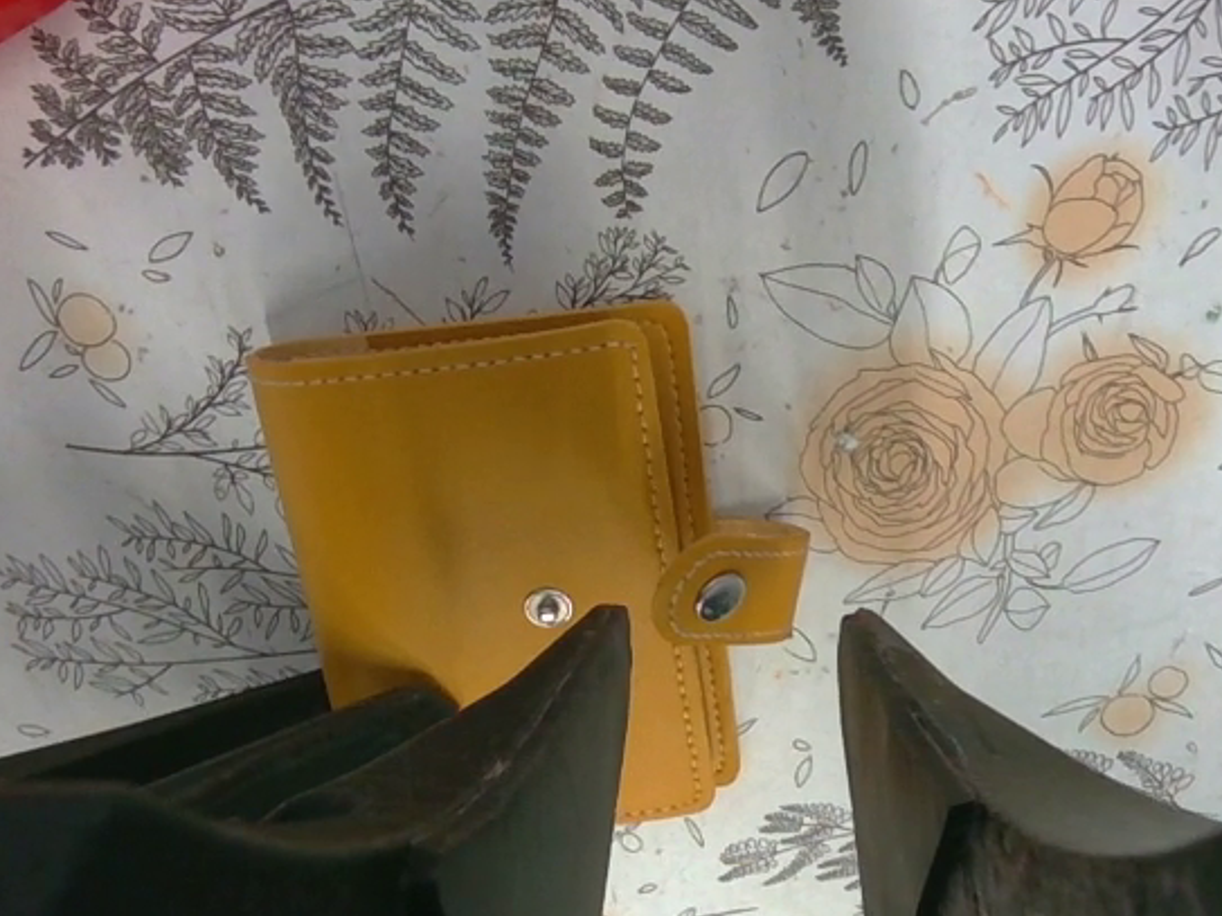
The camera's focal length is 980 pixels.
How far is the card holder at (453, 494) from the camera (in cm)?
17.8
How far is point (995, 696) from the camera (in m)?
0.21
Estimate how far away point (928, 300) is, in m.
0.18
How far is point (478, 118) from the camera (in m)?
0.17
